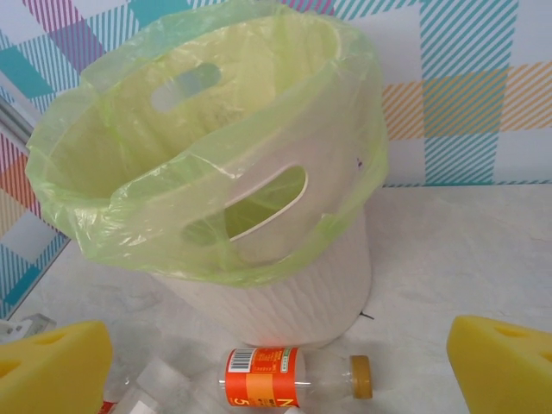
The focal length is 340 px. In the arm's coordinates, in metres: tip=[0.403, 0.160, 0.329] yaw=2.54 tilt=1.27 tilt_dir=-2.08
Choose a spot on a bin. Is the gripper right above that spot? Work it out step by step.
Bin: pixel (285, 259)
Where the gripper would land: below the picture
Error right in the picture ≈ -0.024 m
Error up in the picture ≈ 0.106 m
Picture right, in the arm's axes = (cos(yaw), sin(yaw)) = (cos(2.54), sin(2.54)) = (-0.824, 0.566)
Picture up, in the arm's axes = (-sin(yaw), cos(yaw)) = (-0.566, -0.824)
Move = error right * picture right + error up * picture up = -0.024 * (-0.824, 0.566) + 0.106 * (-0.566, -0.824) = (-0.040, -0.101) m
New position = tip + move = (0.403, 0.160) + (-0.040, -0.101) = (0.363, 0.059) m
Distance to move = sqrt((-0.040)^2 + (-0.101)^2) = 0.109 m
Lined up (within 0.02 m)? 0.109 >= 0.02, so no
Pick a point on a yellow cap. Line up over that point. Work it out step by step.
Yellow cap: pixel (362, 377)
Where the gripper would land: below the picture
Error right in the picture ≈ 0.002 m
Error up in the picture ≈ 0.079 m
Picture right, in the arm's axes = (cos(yaw), sin(yaw)) = (cos(2.54), sin(2.54)) = (-0.824, 0.566)
Picture up, in the arm's axes = (-sin(yaw), cos(yaw)) = (-0.566, -0.824)
Move = error right * picture right + error up * picture up = 0.002 * (-0.824, 0.566) + 0.079 * (-0.566, -0.824) = (-0.046, -0.064) m
New position = tip + move = (0.403, 0.160) + (-0.046, -0.064) = (0.357, 0.096) m
Distance to move = sqrt((-0.046)^2 + (-0.064)^2) = 0.079 m
Lined up before moving (within 0.02 m)? 0.079 >= 0.02, so no
